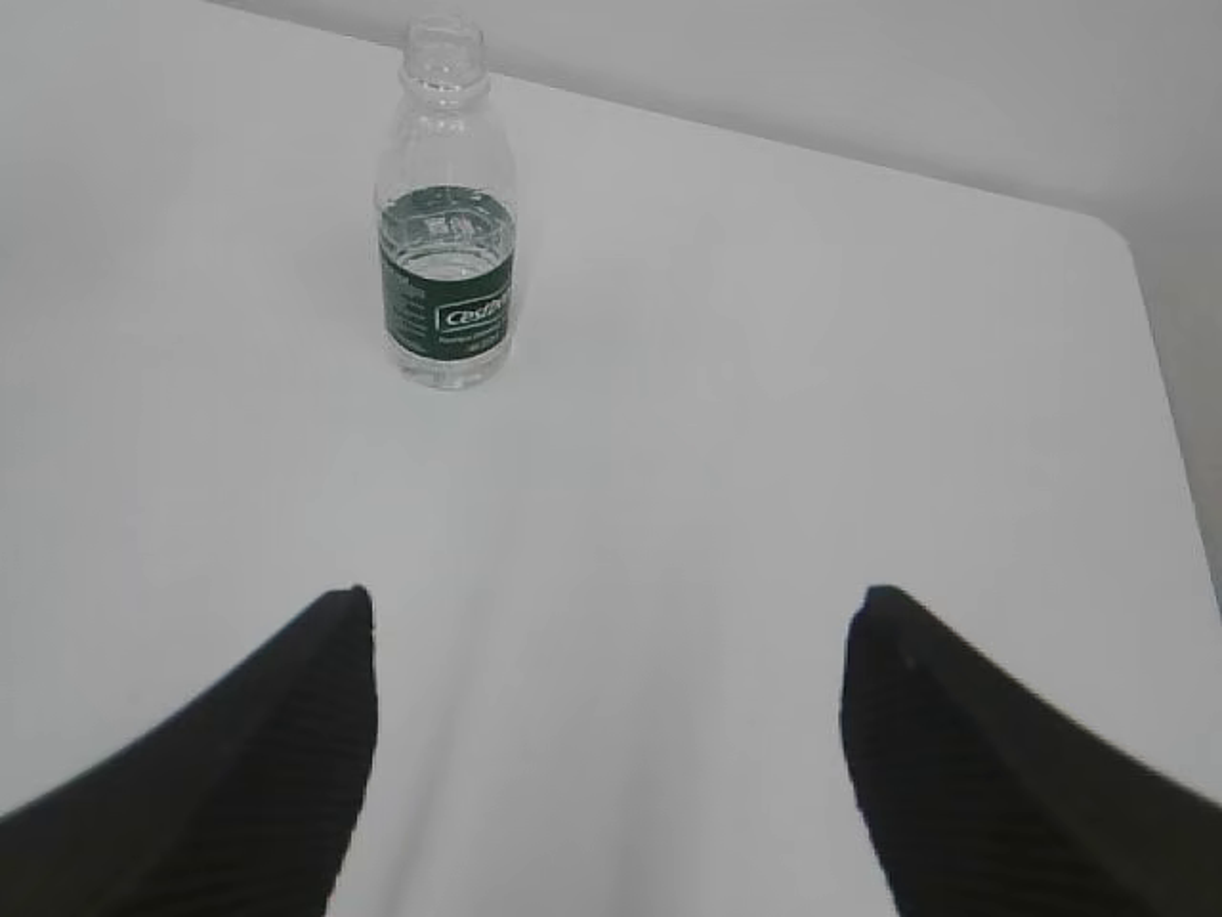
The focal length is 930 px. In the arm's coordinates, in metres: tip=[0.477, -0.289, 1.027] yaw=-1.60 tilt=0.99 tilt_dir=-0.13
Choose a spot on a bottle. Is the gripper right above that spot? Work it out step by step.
Bottle: pixel (443, 195)
Going straight down, the gripper lands at: (482, 873)
Offset right in the picture ≈ -0.035 m
Offset up in the picture ≈ 0.239 m
Picture right, in the arm's axes = (cos(yaw), sin(yaw)) = (cos(-1.60), sin(-1.60)) = (-0.029, -1.000)
Picture up, in the arm's axes = (-sin(yaw), cos(yaw)) = (1.000, -0.029)
Move = offset right × picture right + offset up × picture up = -0.035 × (-0.029, -1.000) + 0.239 × (1.000, -0.029) = (0.240, 0.028) m
Goal = tip + move = (0.477, -0.289) + (0.240, 0.028) = (0.717, -0.261) m
Distance to move = √(0.240² + 0.028²) = 0.242 m
Lined up (within 0.02 m)? 0.242 ≥ 0.02, so no
